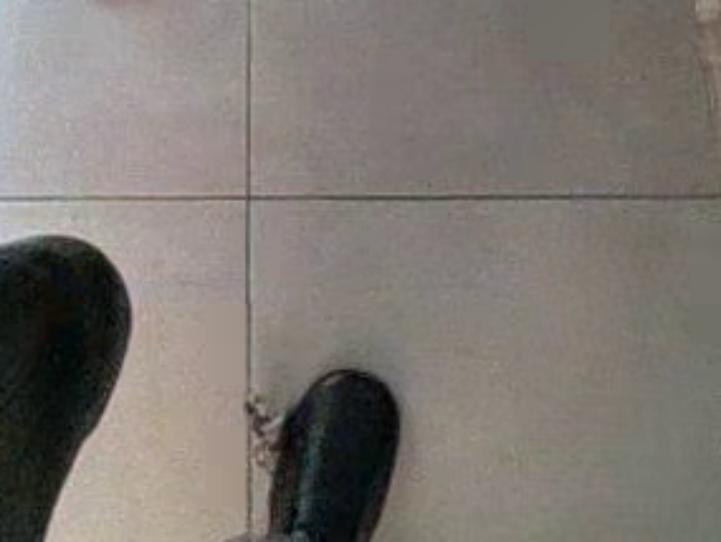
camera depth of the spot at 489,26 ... 669 millimetres
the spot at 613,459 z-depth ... 689 millimetres
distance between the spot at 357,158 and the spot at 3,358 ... 592 millimetres
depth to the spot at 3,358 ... 81 millimetres
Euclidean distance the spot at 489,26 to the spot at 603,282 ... 185 millimetres
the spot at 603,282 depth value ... 684 millimetres
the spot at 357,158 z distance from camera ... 667 millimetres
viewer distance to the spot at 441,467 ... 680 millimetres
